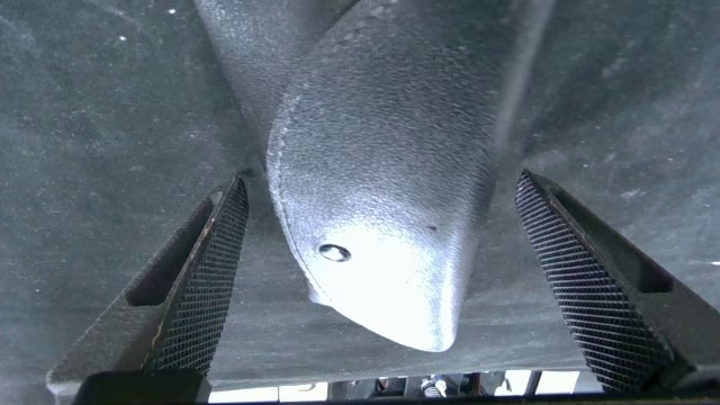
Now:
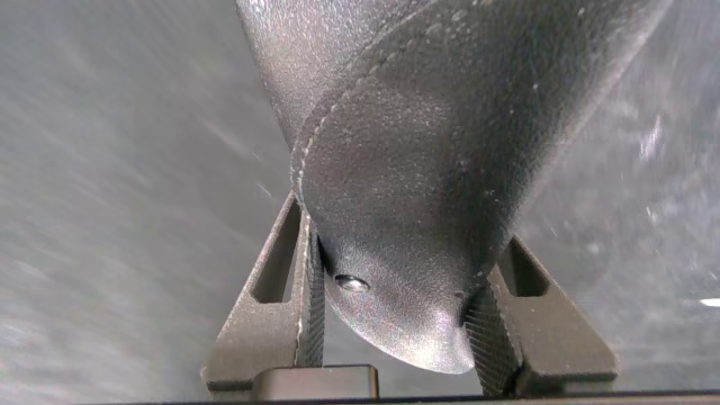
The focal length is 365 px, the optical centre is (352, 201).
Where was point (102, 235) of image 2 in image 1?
out of view
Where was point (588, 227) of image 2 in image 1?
[640, 164]
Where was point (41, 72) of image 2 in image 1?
out of view
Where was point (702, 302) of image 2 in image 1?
[709, 261]
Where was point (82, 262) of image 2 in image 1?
out of view
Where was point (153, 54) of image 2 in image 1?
out of view
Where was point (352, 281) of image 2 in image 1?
on the gripper
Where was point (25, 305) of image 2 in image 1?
out of view
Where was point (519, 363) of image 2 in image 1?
on the gripper
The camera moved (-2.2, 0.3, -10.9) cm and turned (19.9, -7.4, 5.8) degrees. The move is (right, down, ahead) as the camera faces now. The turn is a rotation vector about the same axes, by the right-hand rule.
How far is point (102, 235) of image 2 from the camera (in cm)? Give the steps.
In image 1: out of view, so can't triangulate
Depth by eye: about 21.4 cm
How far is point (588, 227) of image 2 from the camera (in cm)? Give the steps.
In image 1: (640, 164)
Lens distortion: small
With the camera's turn undone = (640, 164) rotated by (-19.9, 7.4, -5.8) degrees = (731, 260)
Disparity in x = 731 - 588 = 143 px
Pixels from centre = 731 - 352 = 379 px
Depth = (focal length * move right - pixels from centre * move ahead) / disparity = (365 * (-2.2) - 379 * (-10.9)) / 143 = (-803 - (-4131.1)) / 143 = 3328.1 / 143 = 23.3 cm
